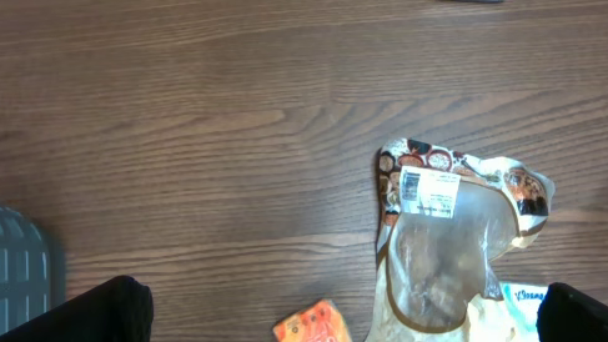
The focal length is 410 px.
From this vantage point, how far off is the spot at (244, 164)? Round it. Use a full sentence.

The camera is separated from the spot at (244, 164) by 39 cm.

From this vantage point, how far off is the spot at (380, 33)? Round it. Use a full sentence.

The camera is separated from the spot at (380, 33) by 41 cm.

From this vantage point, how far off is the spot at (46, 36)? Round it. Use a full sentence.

The camera is separated from the spot at (46, 36) by 43 cm.

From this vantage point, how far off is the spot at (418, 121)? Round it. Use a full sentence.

The camera is separated from the spot at (418, 121) by 39 cm.

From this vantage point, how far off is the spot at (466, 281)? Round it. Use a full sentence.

The camera is separated from the spot at (466, 281) by 31 cm.

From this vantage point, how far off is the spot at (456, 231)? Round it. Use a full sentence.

The camera is separated from the spot at (456, 231) by 31 cm.

